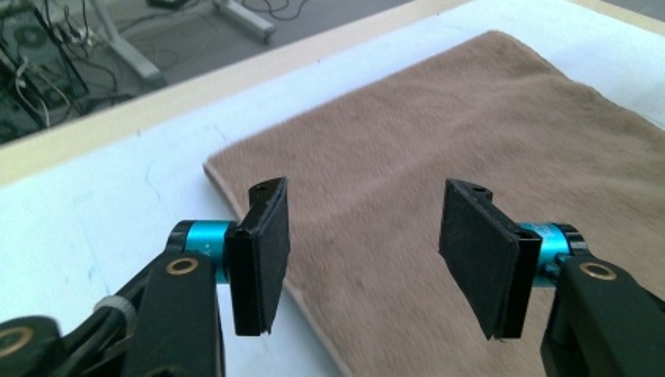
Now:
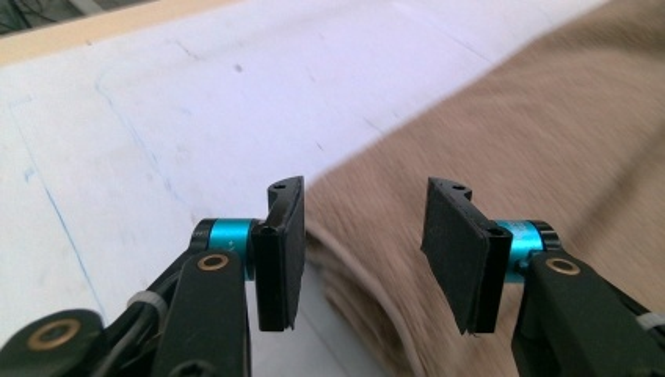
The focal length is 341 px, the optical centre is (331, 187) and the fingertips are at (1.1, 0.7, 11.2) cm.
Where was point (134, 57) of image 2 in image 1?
[177, 145]
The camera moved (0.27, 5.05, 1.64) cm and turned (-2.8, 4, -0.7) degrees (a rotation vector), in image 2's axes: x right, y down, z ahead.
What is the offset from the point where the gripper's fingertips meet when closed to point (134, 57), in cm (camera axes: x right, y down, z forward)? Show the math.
Same point in image 1: (177, 145)
Lens distortion: small
Without the rotation = (177, 145) rotated by (2.8, -4, 0.7) degrees = (147, 124)
Disparity in y = 124 − 57 = 67 px
Pixels from centre = 124 − 187 = -63 px
Depth = (focal length × move down − pixels from centre × move ahead) ÷ disparity = (341 × 5.05 − (-63) × 1.64) ÷ 67 = (1722.05 − (-103.32)) ÷ 67 = 1825.37 ÷ 67 = 27.2 cm
Right of the camera ≈ -15.9 cm
Down from the camera ≈ -10.5 cm
From the fingertips = (right, down, depth) − fingertips = (-15.9, -10.5, 27.2) − (1.1, 0.7, 11.2) = (-17.0, -11.2, 16.0) cm
If I closed now, would that point be between the fingertips? no
